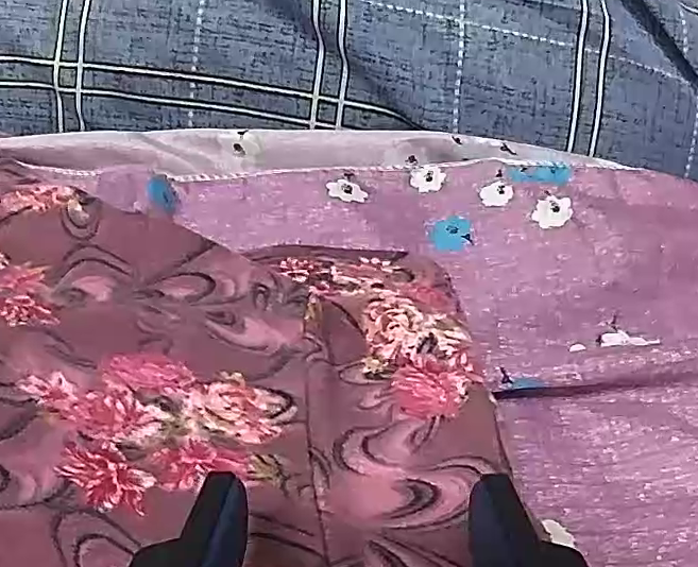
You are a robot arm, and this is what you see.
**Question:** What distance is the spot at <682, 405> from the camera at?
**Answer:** The z-distance from the camera to the spot at <682, 405> is 9.5 in.

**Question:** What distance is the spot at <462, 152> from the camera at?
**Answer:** The z-distance from the camera to the spot at <462, 152> is 14.0 in.

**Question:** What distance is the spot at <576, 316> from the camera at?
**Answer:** The z-distance from the camera to the spot at <576, 316> is 11.2 in.

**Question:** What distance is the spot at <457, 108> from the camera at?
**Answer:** The z-distance from the camera to the spot at <457, 108> is 14.0 in.

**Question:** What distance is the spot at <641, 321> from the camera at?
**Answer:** The z-distance from the camera to the spot at <641, 321> is 11.4 in.

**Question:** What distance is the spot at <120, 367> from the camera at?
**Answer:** The z-distance from the camera to the spot at <120, 367> is 6.8 in.

